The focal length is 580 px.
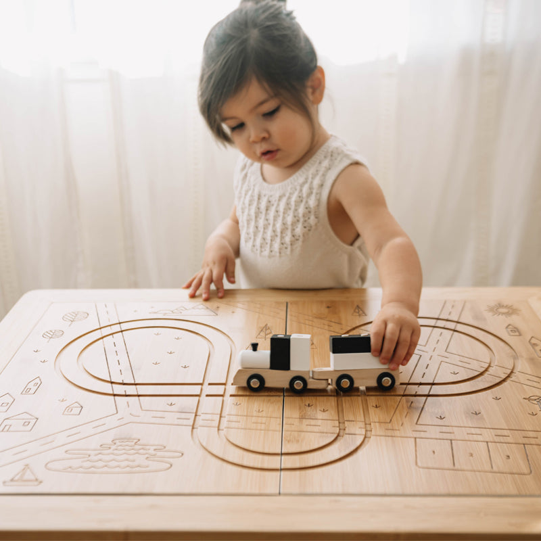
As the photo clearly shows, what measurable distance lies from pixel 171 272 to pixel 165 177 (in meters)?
0.29

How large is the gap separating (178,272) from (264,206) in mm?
741

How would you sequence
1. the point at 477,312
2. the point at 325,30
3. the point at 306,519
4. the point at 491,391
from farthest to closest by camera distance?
the point at 325,30 → the point at 477,312 → the point at 491,391 → the point at 306,519

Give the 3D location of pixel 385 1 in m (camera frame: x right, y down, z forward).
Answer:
(0.30, -0.70, 1.49)

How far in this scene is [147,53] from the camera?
1539 mm

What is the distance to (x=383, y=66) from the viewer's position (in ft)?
5.10

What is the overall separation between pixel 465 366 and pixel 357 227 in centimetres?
31

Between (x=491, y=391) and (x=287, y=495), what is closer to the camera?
(x=287, y=495)

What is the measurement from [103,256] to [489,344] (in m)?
1.26

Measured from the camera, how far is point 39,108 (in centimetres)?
158

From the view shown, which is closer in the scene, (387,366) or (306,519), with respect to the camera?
(306,519)

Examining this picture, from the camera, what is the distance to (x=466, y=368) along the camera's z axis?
0.71 metres

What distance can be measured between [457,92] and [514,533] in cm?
133

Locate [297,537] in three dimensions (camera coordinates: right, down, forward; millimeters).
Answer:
(22, 220, 475)

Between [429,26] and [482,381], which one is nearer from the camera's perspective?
[482,381]

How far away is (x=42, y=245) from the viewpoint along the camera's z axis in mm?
1705

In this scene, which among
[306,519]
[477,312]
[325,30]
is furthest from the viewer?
[325,30]

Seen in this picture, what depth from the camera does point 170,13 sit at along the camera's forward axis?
1504 mm

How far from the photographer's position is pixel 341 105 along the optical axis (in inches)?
62.3

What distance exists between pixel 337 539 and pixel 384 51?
1.36m

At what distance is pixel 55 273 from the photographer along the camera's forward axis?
1.74 meters

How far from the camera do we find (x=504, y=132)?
1603mm

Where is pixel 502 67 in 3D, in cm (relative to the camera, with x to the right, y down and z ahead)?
(62, -55, 155)
